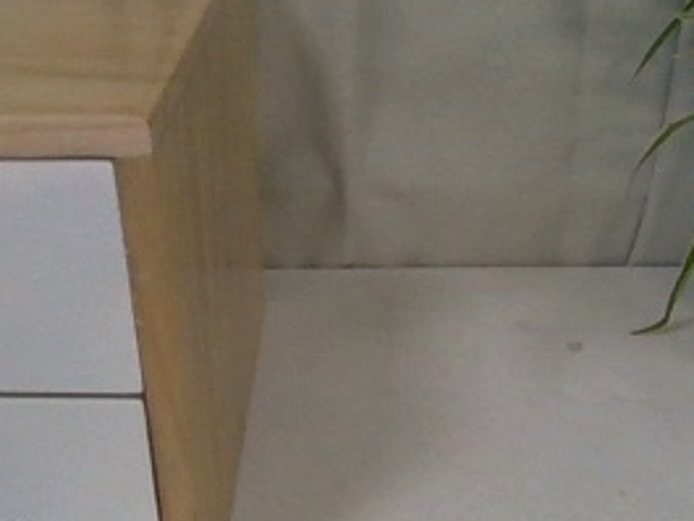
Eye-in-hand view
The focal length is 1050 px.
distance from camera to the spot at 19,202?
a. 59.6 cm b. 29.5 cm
b
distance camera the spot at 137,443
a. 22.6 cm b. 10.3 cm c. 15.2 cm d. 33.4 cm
d
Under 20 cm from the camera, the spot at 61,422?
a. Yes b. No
b
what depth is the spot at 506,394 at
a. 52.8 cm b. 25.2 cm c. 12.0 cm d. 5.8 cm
a
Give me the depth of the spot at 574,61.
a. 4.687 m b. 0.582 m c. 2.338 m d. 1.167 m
b
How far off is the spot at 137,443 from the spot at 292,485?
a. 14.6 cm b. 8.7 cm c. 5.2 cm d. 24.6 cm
a
